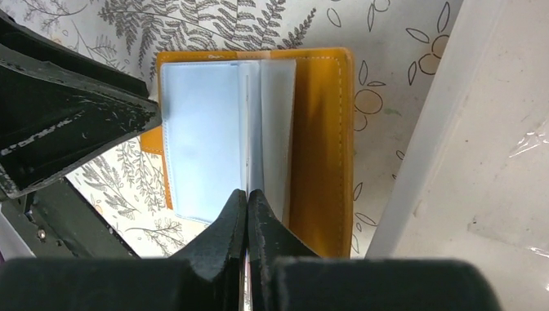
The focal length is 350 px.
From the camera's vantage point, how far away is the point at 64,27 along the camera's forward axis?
25.6 cm

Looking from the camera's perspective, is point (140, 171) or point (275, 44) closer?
point (275, 44)

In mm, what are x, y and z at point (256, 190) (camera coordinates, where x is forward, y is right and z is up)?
(141, -8, -14)

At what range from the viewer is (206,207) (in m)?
0.19

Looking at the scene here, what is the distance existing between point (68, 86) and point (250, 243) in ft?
0.41

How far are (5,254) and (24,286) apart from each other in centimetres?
48.4

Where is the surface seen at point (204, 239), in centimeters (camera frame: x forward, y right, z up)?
(9.0, -1.8, -2.2)

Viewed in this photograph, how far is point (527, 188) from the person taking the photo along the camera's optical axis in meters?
0.14

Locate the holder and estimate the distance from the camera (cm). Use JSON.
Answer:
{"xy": [322, 134], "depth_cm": 15.6}

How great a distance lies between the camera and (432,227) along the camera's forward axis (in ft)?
0.53

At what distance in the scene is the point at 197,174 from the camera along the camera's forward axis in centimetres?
19.1

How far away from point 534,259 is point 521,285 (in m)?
0.01

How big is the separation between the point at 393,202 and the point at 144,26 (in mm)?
188

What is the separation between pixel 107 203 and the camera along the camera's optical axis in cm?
27.8

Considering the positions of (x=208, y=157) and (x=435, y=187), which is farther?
(x=208, y=157)

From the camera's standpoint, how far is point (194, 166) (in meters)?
0.19

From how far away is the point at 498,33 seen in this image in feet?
0.44

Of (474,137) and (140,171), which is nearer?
(474,137)
